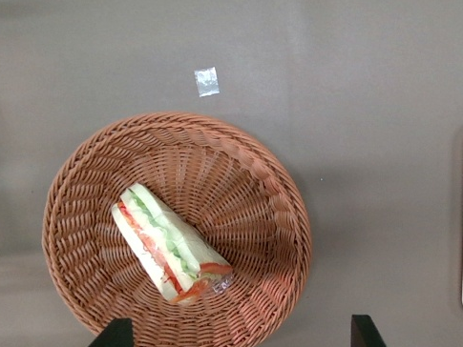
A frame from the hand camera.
- I need the approach-axis distance from the fingertips to the round reddish-brown wicker basket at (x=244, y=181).
- 27.8 cm
- Determine the axial distance between the fingertips and the wrapped triangular sandwich.
- 19.1 cm
- By how much, and which way, is the wrapped triangular sandwich off to the side of the gripper?
- left 8.0 cm
- Where does the round reddish-brown wicker basket lie vertically with respect to the gripper's line of approach, according to the wrist camera?
- up 1.3 cm
